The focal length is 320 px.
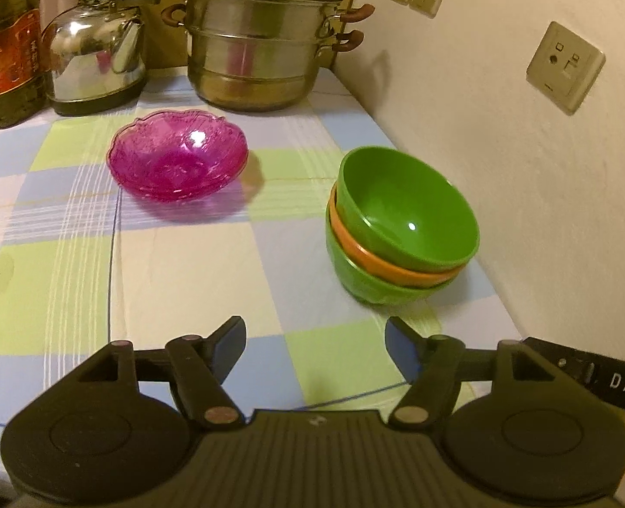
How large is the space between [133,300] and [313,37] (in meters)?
0.468

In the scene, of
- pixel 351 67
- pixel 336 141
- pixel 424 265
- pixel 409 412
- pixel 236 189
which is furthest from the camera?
pixel 351 67

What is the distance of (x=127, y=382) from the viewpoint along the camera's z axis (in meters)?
0.069

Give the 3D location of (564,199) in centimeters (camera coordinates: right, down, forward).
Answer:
(28.9, -6.0, 28.4)

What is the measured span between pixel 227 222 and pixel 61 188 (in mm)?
261

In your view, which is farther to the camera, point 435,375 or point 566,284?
point 566,284

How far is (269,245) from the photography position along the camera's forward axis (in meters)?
0.367

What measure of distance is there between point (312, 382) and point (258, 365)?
0.052 meters

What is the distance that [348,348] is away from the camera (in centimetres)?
30.9

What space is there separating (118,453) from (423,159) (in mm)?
553

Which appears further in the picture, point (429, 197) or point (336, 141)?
point (336, 141)

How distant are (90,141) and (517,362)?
0.588 metres

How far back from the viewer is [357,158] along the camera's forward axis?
30.7 cm

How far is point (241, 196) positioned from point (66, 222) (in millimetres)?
237

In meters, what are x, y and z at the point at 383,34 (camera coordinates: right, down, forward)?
(0.143, -0.446, 0.541)

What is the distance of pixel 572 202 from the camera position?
0.274 metres

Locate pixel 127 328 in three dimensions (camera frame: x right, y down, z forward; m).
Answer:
(-0.178, 0.072, 0.271)

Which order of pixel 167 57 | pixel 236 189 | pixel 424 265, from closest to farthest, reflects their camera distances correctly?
pixel 424 265 → pixel 236 189 → pixel 167 57

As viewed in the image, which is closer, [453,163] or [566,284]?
[566,284]

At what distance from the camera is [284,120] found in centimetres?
53.8

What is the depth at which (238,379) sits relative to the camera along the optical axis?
26.8cm

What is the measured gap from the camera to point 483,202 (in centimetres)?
40.5

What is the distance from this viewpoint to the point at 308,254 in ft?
1.216
